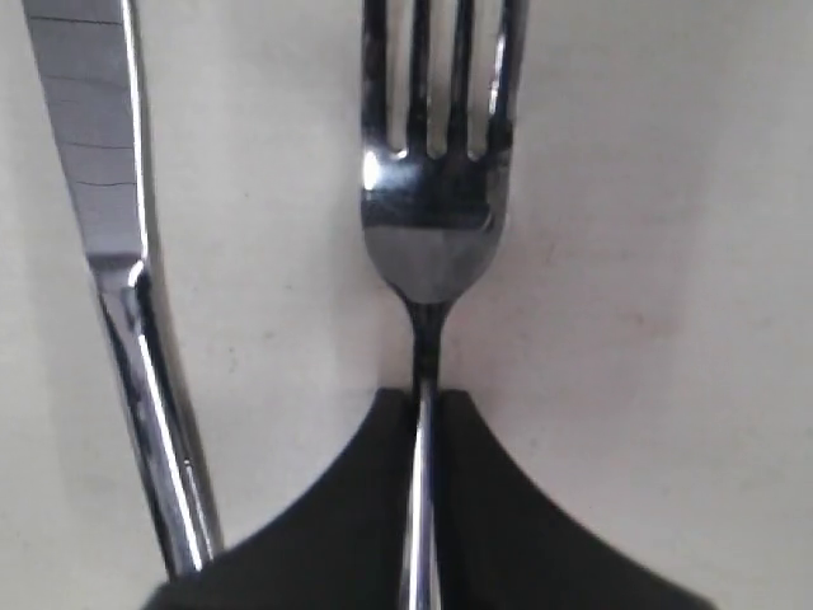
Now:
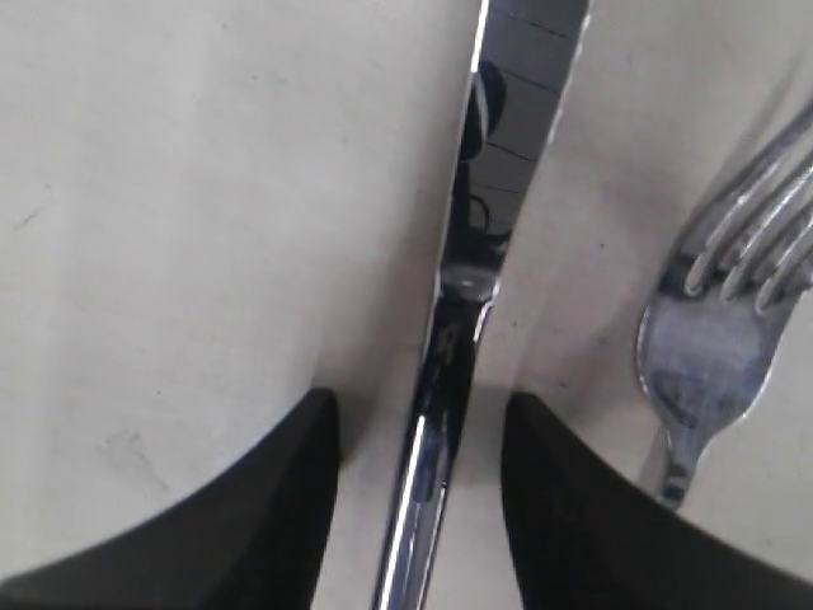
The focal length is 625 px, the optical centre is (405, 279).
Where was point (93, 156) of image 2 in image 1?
out of view
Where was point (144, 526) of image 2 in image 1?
on the gripper
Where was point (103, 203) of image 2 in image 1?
out of view
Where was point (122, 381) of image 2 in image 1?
out of view
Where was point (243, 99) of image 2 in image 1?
out of view
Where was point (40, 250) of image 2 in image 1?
out of view
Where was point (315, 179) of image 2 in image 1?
out of view
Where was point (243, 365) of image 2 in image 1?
out of view
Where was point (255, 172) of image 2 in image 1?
out of view
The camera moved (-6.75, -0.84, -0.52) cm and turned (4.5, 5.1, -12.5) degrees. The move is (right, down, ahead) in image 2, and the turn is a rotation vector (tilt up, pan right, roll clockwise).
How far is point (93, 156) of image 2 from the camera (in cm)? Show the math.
In image 1: out of view, so can't triangulate
Estimated depth ≈ 10.9 cm
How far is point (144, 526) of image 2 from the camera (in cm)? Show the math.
In image 1: it moves with the camera, so can't triangulate
Estimated depth ≈ 6.9 cm
